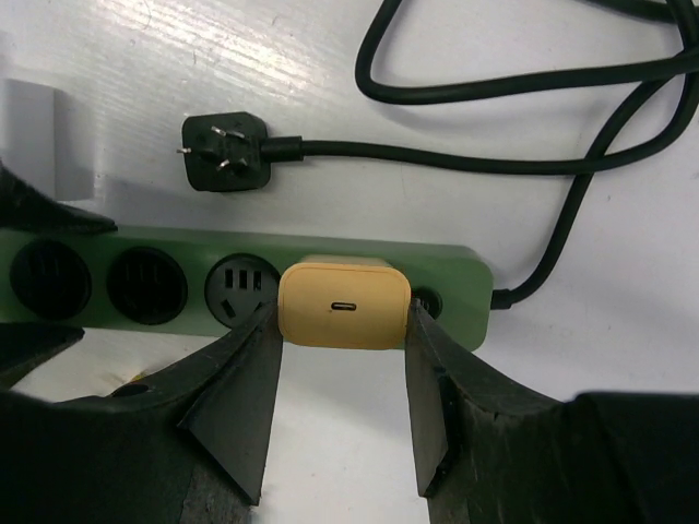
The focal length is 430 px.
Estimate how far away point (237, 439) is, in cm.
9.2
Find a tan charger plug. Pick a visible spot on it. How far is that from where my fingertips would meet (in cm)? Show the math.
Where the fingertips would meet: at (342, 313), depth ≈ 14.9 cm
Tan charger plug: at (345, 302), depth ≈ 13.9 cm
Forward = object depth − fingertip depth = 13.9 − 14.9 = -1.0 cm
Right of the fingertips ≈ 0.1 cm
Down from the fingertips ≈ -0.4 cm
Straight-line distance = √(forward² + right² + down²) = √((-1.0)² + 0.1² + (-0.4)²) = 1.1 cm
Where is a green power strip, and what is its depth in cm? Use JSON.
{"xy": [450, 270], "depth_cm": 18.3}
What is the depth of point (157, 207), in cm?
21.4
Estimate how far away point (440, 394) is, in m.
0.080
